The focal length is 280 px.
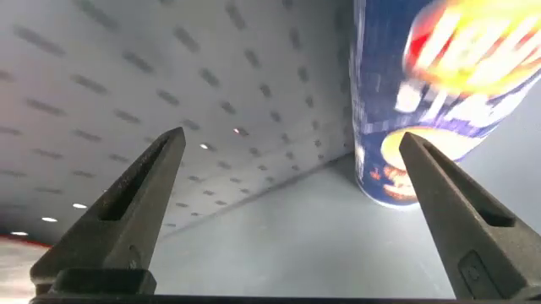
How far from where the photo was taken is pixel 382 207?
0.804 ft

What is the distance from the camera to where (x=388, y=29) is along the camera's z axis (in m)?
0.095

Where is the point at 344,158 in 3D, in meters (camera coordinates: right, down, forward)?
(0.074, 0.005, 0.271)

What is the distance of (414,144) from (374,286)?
14.4cm

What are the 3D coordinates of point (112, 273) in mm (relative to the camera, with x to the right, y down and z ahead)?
(-36, 28, 65)

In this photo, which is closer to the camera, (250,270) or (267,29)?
(267,29)

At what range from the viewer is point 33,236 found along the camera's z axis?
0.193m

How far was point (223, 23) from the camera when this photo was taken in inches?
5.16

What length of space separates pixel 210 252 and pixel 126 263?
0.600 ft

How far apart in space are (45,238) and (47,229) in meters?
0.013

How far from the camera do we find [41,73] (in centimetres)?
11.9

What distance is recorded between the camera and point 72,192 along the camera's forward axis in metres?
0.176

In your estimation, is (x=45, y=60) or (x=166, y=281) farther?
(x=166, y=281)

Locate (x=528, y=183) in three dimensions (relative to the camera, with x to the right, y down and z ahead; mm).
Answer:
(220, 26, 235)

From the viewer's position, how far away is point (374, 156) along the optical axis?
6.77 inches

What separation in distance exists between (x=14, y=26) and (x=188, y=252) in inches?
8.07

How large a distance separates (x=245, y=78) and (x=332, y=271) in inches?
6.46

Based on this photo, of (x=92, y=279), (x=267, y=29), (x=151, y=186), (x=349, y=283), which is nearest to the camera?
(x=92, y=279)

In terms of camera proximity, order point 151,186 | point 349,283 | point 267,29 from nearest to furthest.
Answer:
point 151,186, point 267,29, point 349,283

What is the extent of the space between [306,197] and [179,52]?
0.173 meters

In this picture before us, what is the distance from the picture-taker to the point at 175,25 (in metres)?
0.124

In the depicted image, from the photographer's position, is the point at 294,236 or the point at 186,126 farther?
the point at 294,236

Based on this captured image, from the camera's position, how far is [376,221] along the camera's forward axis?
0.784 feet
